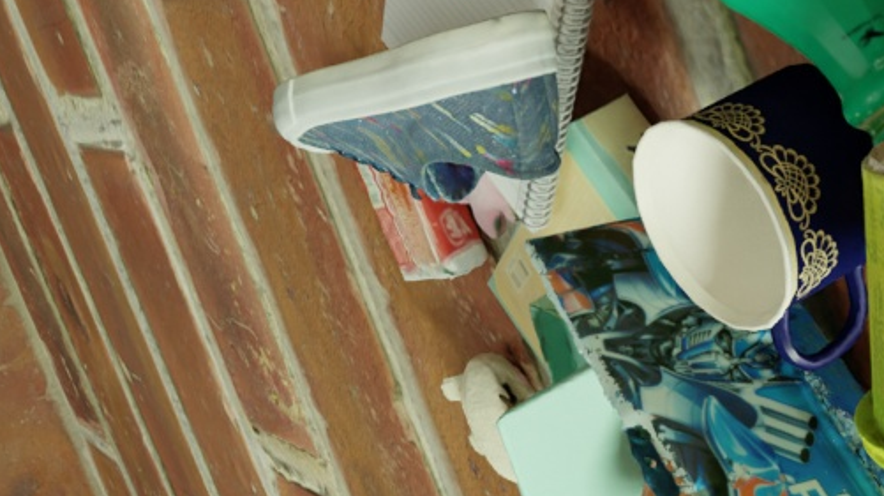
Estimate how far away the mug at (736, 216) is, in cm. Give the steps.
Edge pixels: (802, 63), (802, 368)
Actual span ≈ 11.8 cm
Span in pixels = 368 − 63 = 305 px
Focal length ≈ 1620 px
Depth = focal length × actual span ÷ span in pixels = 1620 × 11.8 ÷ 305 = 62.7 cm
